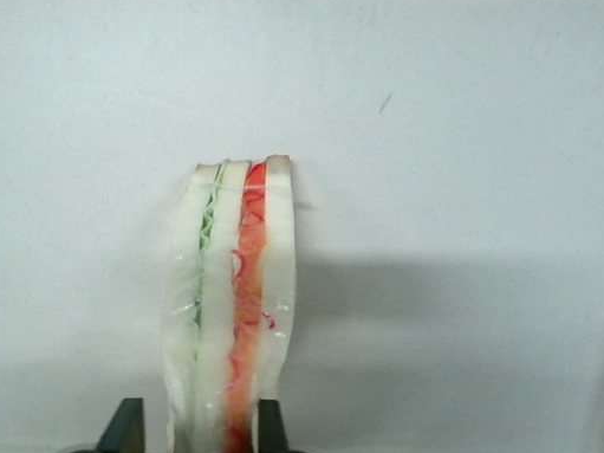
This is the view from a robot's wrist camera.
In this camera frame, is the tray at (x=32, y=162) above or below where the gripper is pointing, i.e. should it move up or down?
Up.
How far off is the sandwich at (x=226, y=340) from the fingertips in each gripper direction?
Right by 0.3 inches, then up by 1.1 inches, then forward by 0.3 inches.
Along the approach direction, how far is the tray at (x=32, y=162) past the fingertips?
3.1 inches.
